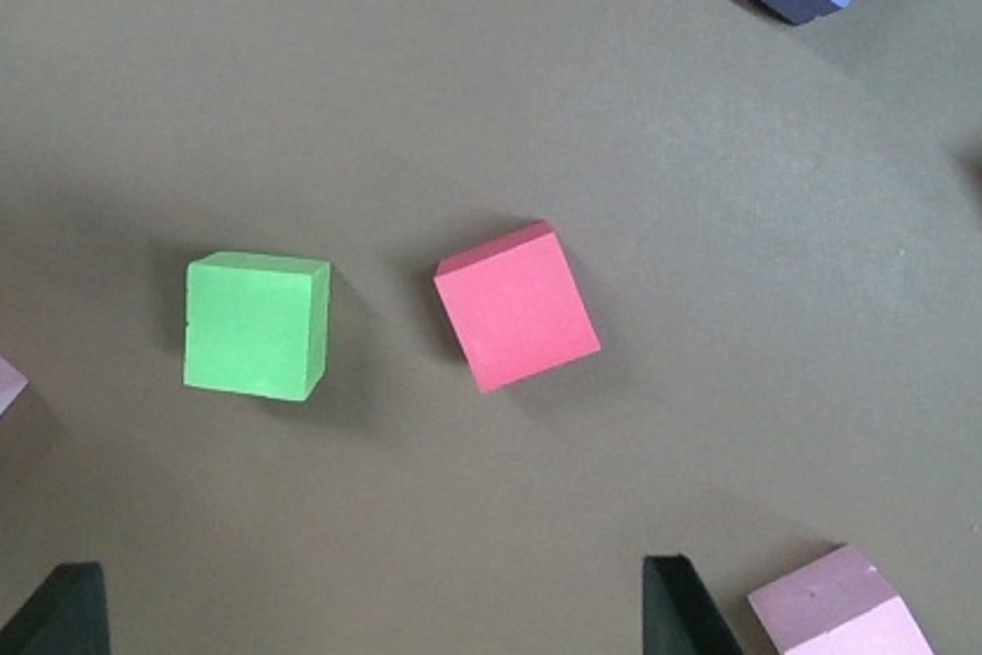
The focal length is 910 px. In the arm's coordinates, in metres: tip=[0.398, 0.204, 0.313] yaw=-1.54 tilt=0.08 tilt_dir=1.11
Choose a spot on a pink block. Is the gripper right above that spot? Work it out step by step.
Pink block: at (512, 298)
Where the gripper would land: (446, 321)
Gap right in the picture ≈ 0.030 m
Gap up in the picture ≈ 0.010 m
Picture right, in the arm's axes = (cos(yaw), sin(yaw)) = (cos(-1.54), sin(-1.54)) = (0.031, -1.000)
Picture up, in the arm's axes = (-sin(yaw), cos(yaw)) = (1.000, 0.031)
Move = gap right · picture right + gap up · picture up = 0.030 · (0.031, -1.000) + 0.010 · (1.000, 0.031) = (0.011, -0.030) m
New position = tip + move = (0.398, 0.204) + (0.011, -0.030) = (0.409, 0.174) m
Length of the move = √(0.011² + (-0.030)²) = 0.032 m
Lined up (within 0.02 m)? 0.032 ≥ 0.02, so no
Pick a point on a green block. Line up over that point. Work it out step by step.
Green block: at (255, 309)
Where the gripper would land: (446, 321)
Gap right in the picture ≈ -0.089 m
Gap up in the picture ≈ 0.006 m
Picture right, in the arm's axes = (cos(yaw), sin(yaw)) = (cos(-1.54), sin(-1.54)) = (0.031, -1.000)
Picture up, in the arm's axes = (-sin(yaw), cos(yaw)) = (1.000, 0.031)
Move = gap right · picture right + gap up · picture up = -0.089 · (0.031, -1.000) + 0.006 · (1.000, 0.031) = (0.003, 0.089) m
New position = tip + move = (0.398, 0.204) + (0.003, 0.089) = (0.401, 0.293) m
Length of the move = √(0.003² + 0.089²) = 0.089 m
Already lined up (within 0.02 m)? 0.089 ≥ 0.02, so no
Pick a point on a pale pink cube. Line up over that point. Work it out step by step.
Pale pink cube: at (837, 620)
Where the gripper would land: (446, 321)
Gap right in the picture ≈ 0.184 m
Gap up in the picture ≈ -0.147 m
Picture right, in the arm's axes = (cos(yaw), sin(yaw)) = (cos(-1.54), sin(-1.54)) = (0.031, -1.000)
Picture up, in the arm's axes = (-sin(yaw), cos(yaw)) = (1.000, 0.031)
Move = gap right · picture right + gap up · picture up = 0.184 · (0.031, -1.000) + (-0.147) · (1.000, 0.031) = (-0.141, -0.189) m
New position = tip + move = (0.398, 0.204) + (-0.141, -0.189) = (0.257, 0.015) m
Length of the move = √((-0.141)² + (-0.189)²) = 0.236 m
Already lined up (within 0.02 m)? 0.236 ≥ 0.02, so no
